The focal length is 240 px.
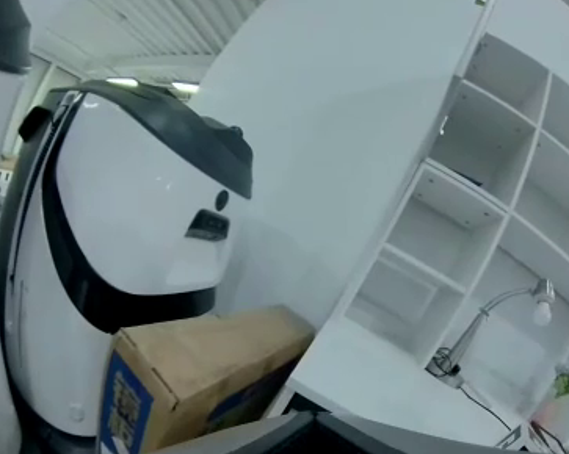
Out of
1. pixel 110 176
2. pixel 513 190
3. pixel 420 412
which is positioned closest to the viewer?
pixel 420 412

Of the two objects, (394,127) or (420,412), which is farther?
(394,127)

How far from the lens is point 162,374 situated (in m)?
0.25

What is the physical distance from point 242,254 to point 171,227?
1.615 ft

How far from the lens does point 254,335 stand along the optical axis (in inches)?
19.01

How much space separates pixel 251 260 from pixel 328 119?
0.64 meters

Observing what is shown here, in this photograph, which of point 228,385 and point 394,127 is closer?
point 228,385

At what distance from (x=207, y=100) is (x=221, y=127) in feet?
2.62

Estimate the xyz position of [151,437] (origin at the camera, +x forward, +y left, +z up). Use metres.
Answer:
(0.224, 0.200, -0.276)

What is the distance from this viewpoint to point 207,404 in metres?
0.29

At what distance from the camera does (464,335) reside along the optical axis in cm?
53.7

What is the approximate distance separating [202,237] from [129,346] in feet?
1.09

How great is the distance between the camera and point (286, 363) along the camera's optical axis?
540mm

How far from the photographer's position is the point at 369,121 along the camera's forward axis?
2.930 feet

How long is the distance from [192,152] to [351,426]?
509 millimetres

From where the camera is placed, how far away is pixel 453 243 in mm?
706

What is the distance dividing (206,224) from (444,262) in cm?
75.2

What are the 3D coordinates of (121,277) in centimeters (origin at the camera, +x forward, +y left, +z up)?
(41.2, 31.7, -8.1)

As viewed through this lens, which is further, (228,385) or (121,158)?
(121,158)

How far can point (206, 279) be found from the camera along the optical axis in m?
0.65

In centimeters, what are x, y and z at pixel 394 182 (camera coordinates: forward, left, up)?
(82.1, -38.7, 17.5)

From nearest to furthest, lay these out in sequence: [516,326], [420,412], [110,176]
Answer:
[420,412]
[110,176]
[516,326]

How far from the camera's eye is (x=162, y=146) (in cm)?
42.7
